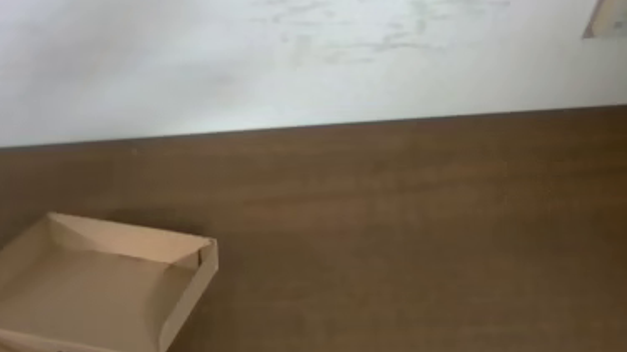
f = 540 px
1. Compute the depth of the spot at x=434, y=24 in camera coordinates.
About 574 millimeters.
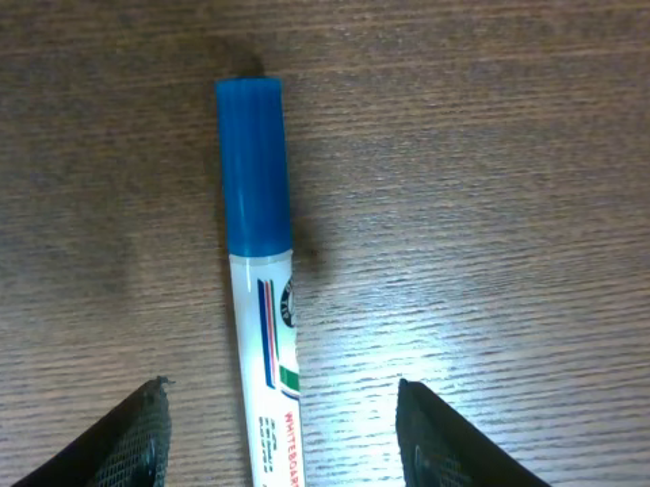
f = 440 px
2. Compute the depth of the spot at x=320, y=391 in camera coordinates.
About 130 millimeters.
